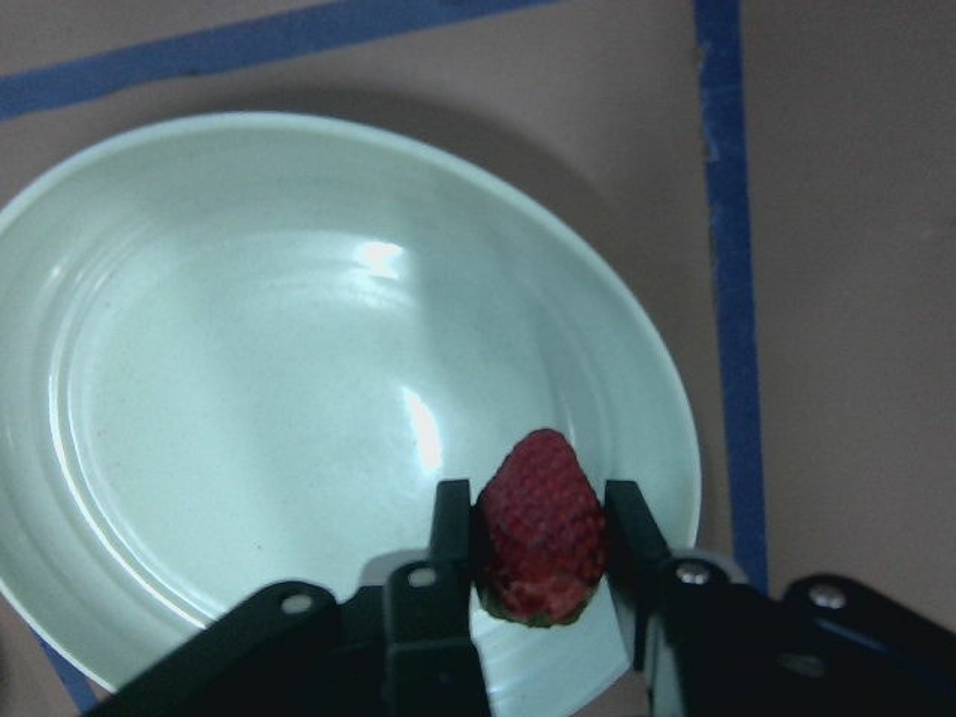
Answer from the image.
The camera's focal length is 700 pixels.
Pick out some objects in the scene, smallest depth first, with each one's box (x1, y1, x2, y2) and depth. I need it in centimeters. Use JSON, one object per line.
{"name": "blue tape", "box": [695, 0, 768, 592], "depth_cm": 15.2}
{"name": "blue tape", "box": [0, 0, 557, 121], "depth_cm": 15.7}
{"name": "white plate", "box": [0, 114, 701, 716], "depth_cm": 18.8}
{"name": "blue tape", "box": [34, 633, 99, 713], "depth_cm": 25.2}

